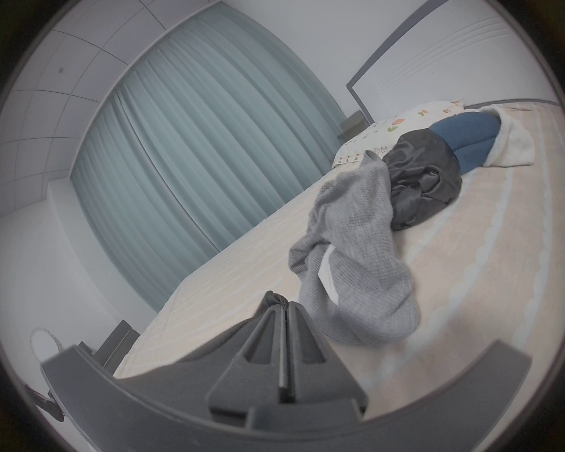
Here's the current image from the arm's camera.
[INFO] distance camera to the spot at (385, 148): 46.1 cm
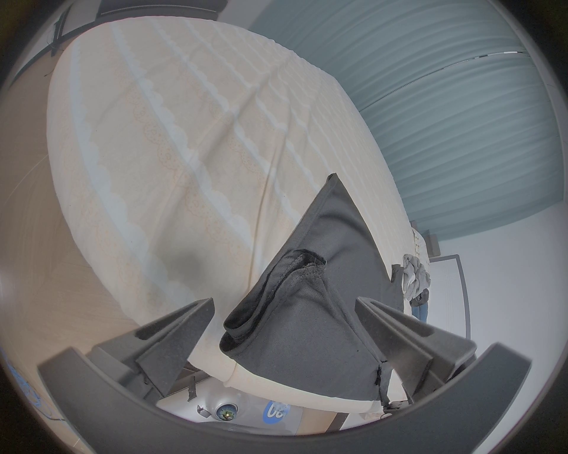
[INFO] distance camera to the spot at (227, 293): 11.8 cm
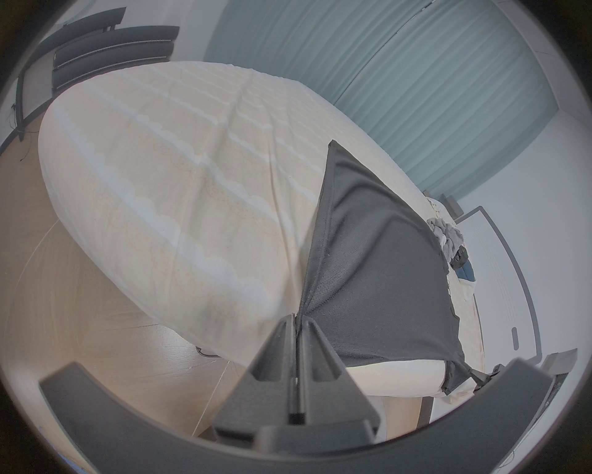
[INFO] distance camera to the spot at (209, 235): 11.6 cm
